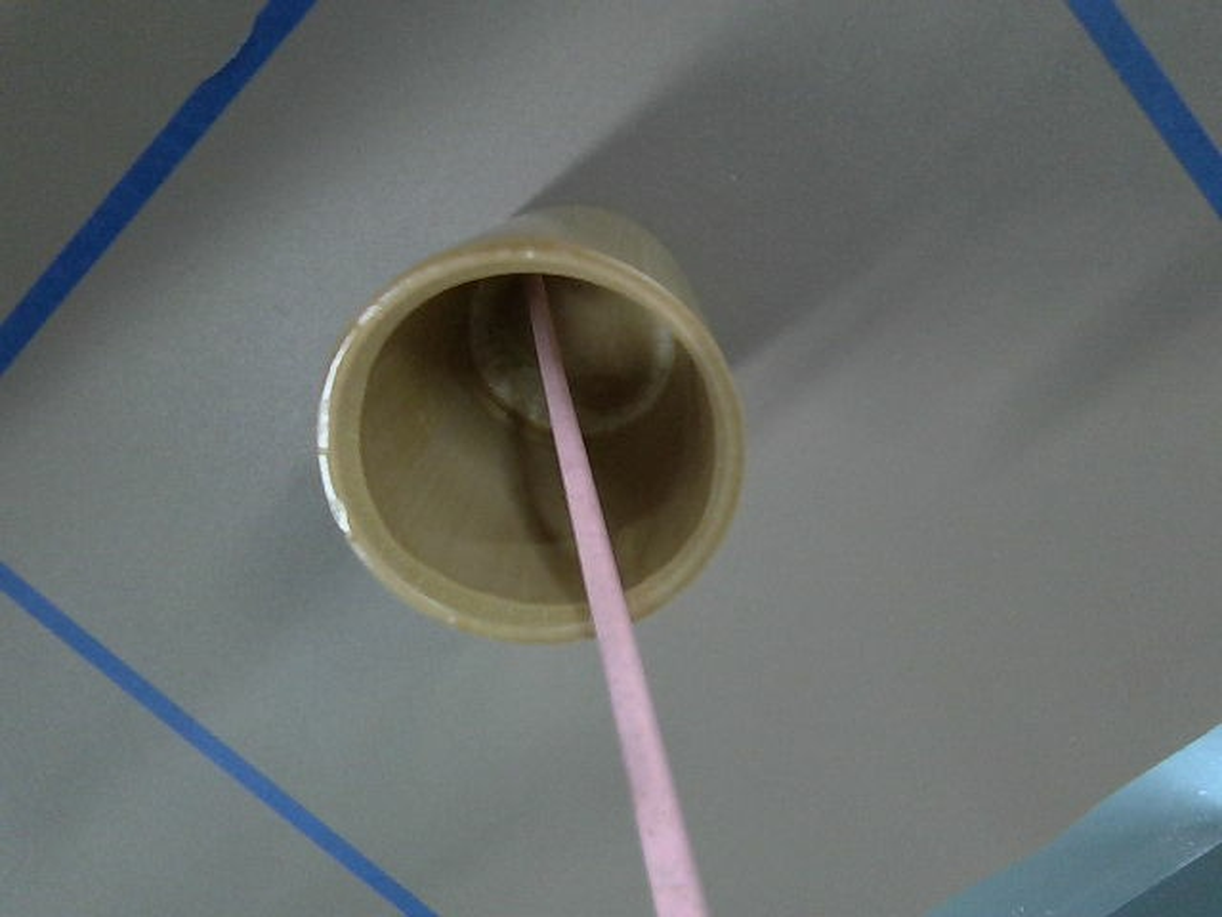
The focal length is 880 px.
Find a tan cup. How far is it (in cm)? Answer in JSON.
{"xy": [430, 444], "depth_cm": 22.2}
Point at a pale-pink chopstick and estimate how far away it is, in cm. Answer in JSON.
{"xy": [676, 889], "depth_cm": 11.1}
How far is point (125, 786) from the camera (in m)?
0.352
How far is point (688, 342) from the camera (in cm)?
16.1
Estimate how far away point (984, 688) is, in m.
0.322
